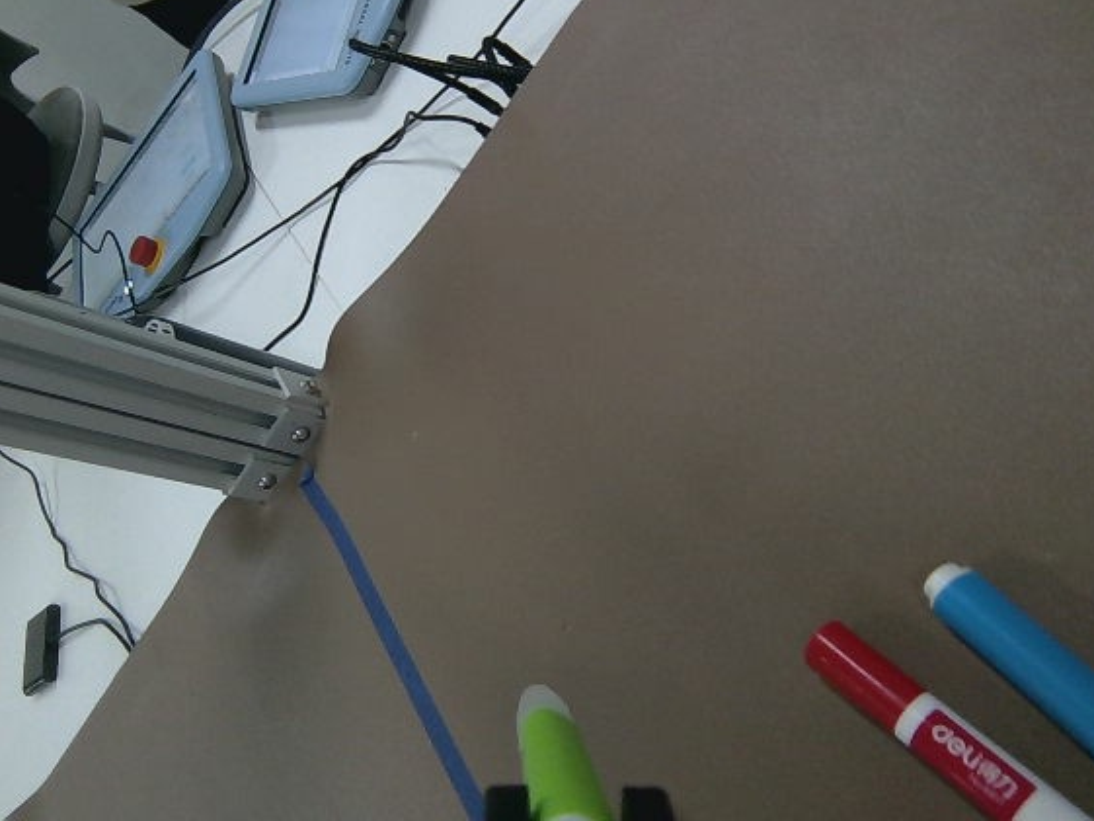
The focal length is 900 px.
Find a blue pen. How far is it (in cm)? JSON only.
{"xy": [1067, 689], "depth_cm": 19.8}
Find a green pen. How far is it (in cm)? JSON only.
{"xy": [564, 786], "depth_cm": 16.1}
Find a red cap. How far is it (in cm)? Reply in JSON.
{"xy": [855, 669], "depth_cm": 23.4}
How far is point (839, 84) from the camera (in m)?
0.292
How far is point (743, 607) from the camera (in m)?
0.271
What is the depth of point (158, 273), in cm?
81.7
